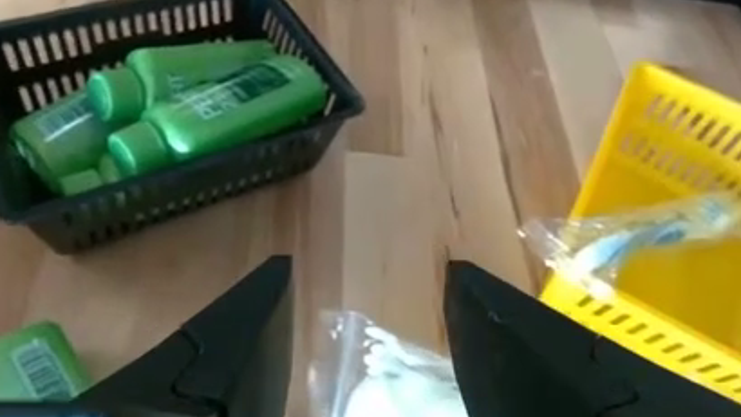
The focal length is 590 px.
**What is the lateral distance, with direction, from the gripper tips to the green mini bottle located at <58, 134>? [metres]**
0.125 m to the left or so.

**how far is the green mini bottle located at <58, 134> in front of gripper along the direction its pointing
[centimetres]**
That'd be 15.3 cm.

